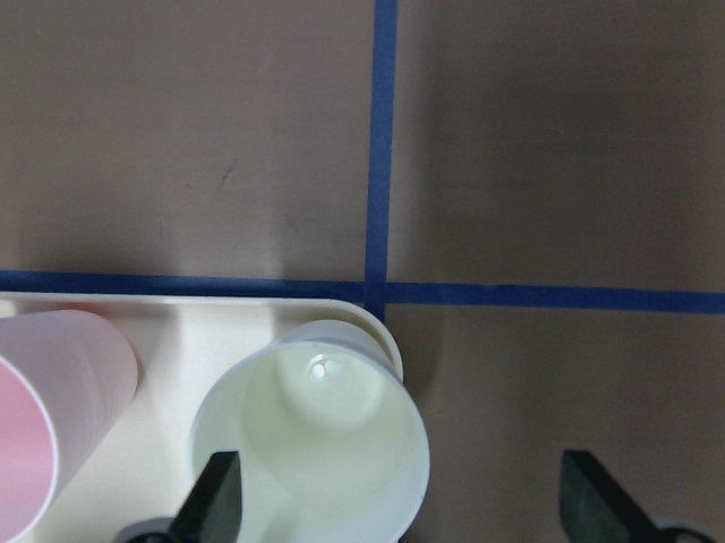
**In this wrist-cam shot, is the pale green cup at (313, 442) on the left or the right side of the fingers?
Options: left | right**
left

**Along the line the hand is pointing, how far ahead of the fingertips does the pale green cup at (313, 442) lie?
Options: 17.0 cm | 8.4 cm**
8.4 cm

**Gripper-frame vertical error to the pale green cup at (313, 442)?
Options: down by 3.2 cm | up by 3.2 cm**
down by 3.2 cm

